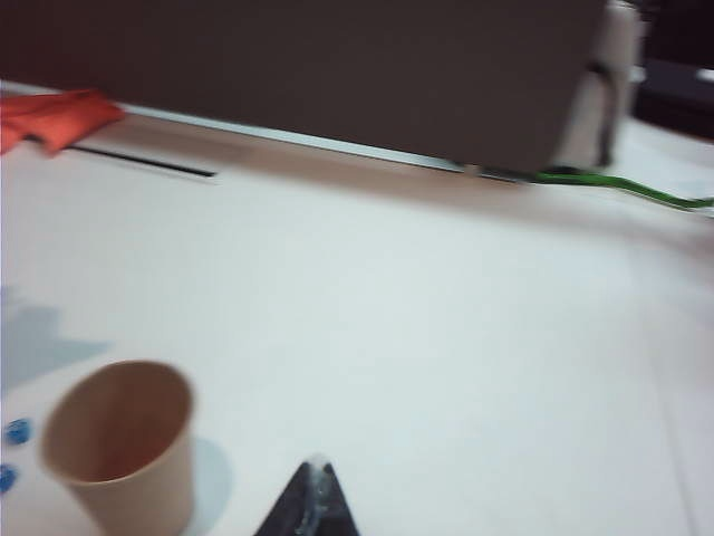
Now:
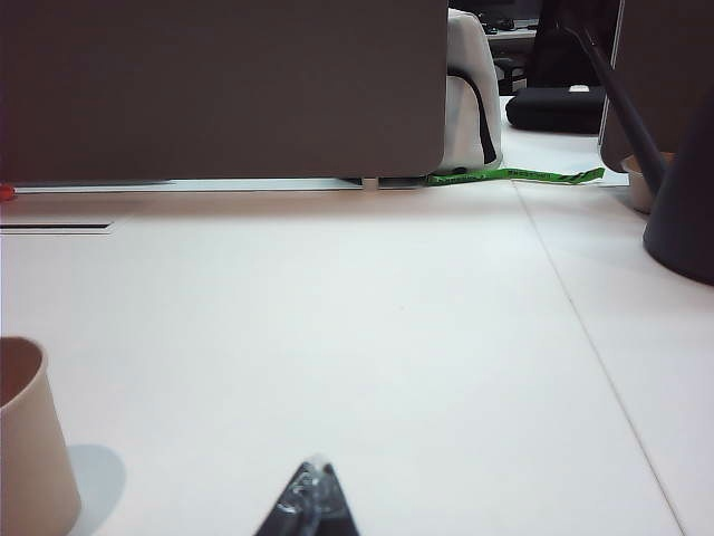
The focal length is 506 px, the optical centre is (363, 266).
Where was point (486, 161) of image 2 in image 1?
[598, 163]
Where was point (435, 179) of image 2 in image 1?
[540, 176]
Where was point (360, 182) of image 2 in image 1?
[461, 166]
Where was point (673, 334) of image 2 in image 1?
out of view
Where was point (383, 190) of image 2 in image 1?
[482, 178]
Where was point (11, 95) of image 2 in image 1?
[134, 20]
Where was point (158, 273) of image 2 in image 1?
[262, 243]
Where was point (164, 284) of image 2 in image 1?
[267, 258]
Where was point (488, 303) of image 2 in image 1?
[576, 350]
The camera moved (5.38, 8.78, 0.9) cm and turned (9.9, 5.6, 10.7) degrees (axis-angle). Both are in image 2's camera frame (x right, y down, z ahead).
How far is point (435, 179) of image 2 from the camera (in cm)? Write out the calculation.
In image 1: (540, 176)
Lens distortion: small
Corrected for the turn = (540, 176) rotated by (-9.9, -5.6, -10.7) degrees = (473, 240)
Disparity in y = 240 - 179 = 61 px
Pixels from centre = 240 - 266 = -26 px
Depth = (focal length * move down - pixels from centre * move ahead) / disparity = (506 * 8.78 - (-26) * 0.9) / 61 = (4442.68 - (-23.4)) / 61 = 4466.08 / 61 = 73.2 cm
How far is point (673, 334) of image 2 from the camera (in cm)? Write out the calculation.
In image 1: out of view, so can't triangulate
Depth ≈ 39.4 cm
